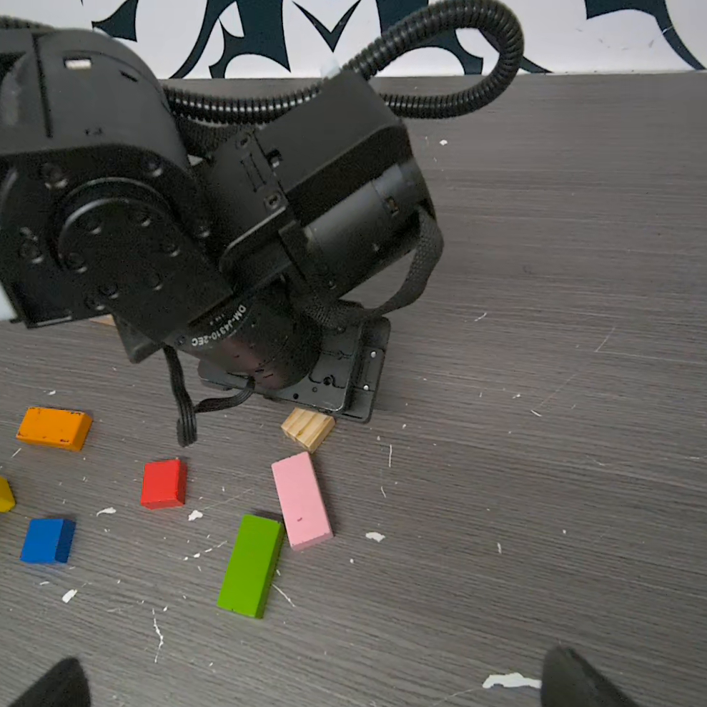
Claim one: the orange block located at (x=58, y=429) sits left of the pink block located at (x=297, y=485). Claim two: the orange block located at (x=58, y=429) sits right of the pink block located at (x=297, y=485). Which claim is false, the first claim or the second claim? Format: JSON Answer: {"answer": "the second claim"}
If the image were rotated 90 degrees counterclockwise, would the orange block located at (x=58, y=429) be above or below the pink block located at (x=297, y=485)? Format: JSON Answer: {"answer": "below"}
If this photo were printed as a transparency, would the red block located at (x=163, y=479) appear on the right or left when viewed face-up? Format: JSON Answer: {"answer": "left"}
